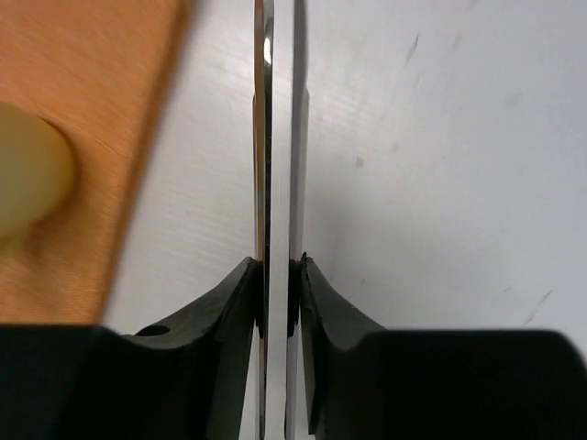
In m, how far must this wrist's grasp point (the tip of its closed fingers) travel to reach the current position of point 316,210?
0.08

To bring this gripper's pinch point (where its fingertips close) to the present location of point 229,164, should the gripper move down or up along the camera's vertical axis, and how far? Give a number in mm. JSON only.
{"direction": "up", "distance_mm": 54}

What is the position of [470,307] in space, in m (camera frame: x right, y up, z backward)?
(0.111, -0.052, -0.224)

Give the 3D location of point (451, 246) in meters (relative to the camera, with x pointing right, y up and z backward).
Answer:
(0.096, -0.013, -0.218)

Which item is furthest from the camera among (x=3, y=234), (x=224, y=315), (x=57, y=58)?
(x=57, y=58)

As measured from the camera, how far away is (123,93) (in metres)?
0.20

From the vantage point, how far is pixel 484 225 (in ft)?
0.70

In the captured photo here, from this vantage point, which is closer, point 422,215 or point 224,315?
point 224,315

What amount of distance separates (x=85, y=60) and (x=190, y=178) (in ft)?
0.28

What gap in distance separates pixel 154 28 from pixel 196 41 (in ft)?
0.08

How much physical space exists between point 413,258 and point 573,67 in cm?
13.7

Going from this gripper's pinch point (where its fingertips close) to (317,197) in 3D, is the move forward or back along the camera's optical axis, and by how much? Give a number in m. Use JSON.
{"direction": "forward", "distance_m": 0.069}

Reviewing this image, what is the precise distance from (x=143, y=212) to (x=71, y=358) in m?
0.21

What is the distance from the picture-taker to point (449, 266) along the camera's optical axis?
8.68 inches

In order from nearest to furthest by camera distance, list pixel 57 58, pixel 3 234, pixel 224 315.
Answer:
1. pixel 224 315
2. pixel 3 234
3. pixel 57 58

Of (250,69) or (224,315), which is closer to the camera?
(224,315)

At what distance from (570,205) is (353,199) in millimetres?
128

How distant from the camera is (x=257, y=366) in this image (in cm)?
24.0

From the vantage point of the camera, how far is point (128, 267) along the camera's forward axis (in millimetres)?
235

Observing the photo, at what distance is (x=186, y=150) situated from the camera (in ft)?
0.72

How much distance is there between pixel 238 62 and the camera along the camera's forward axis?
8.18 inches

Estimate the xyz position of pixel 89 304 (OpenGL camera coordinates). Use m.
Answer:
(-0.132, -0.051, -0.229)

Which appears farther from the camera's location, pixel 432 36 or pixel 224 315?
pixel 432 36

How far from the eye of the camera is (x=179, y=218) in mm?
227

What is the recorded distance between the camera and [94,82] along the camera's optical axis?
0.20 metres

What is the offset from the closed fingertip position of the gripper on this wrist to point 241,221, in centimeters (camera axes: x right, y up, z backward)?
(-2.6, 1.9, -7.5)

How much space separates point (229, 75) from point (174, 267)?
0.12 meters
